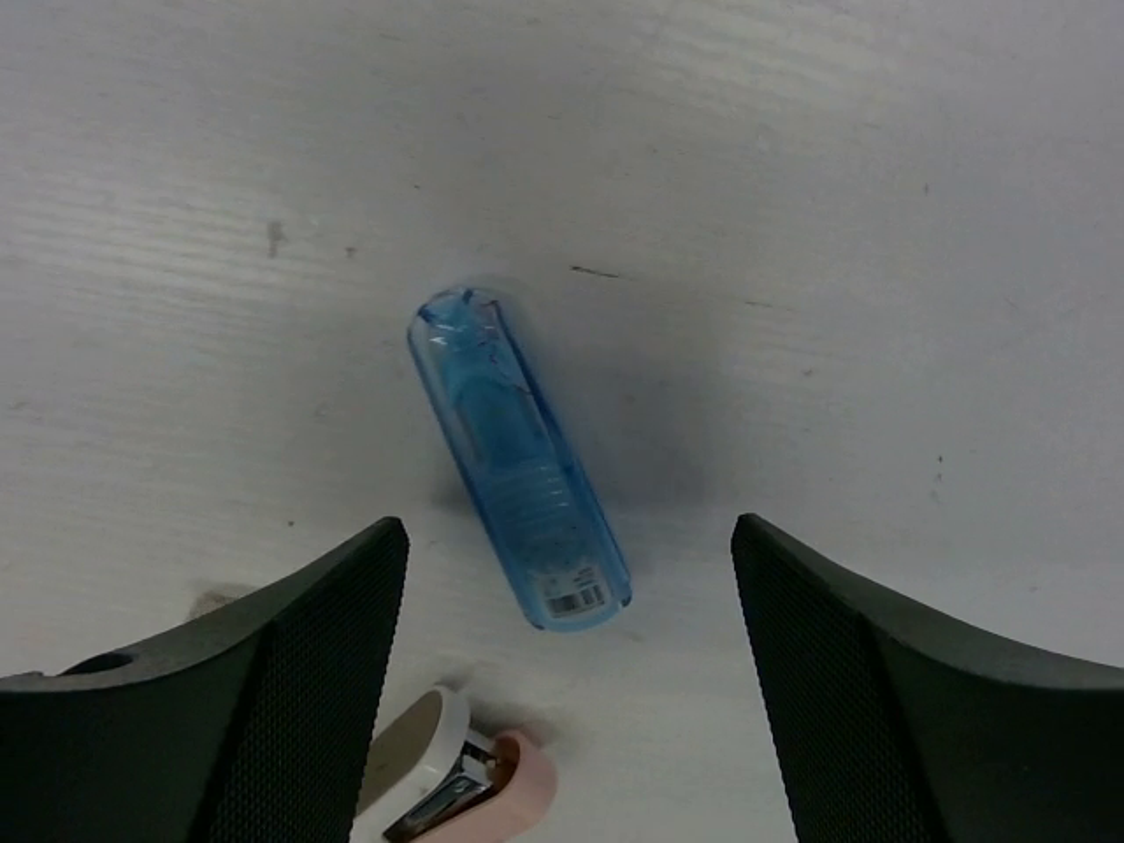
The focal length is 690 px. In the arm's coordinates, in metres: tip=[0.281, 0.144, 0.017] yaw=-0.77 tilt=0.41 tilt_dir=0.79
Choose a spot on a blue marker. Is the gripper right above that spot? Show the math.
Blue marker: at (524, 478)
Spot straight below the gripper: (569, 515)
Error right in the image ≈ -0.009 m
Error up in the image ≈ 0.011 m
Image right, in the arm's axes = (cos(yaw), sin(yaw)) = (cos(-0.77), sin(-0.77)) = (0.718, -0.696)
Image up, in the arm's axes = (-sin(yaw), cos(yaw)) = (0.696, 0.718)
Move = error right × image right + error up × image up = -0.009 × (0.718, -0.696) + 0.011 × (0.696, 0.718) = (0.001, 0.014) m
Target = tip + move = (0.281, 0.144) + (0.001, 0.014) = (0.282, 0.158) m
Length of the move = √(0.001² + 0.014²) = 0.014 m
Lined up (within 0.02 m)? 0.014 < 0.02, so yes
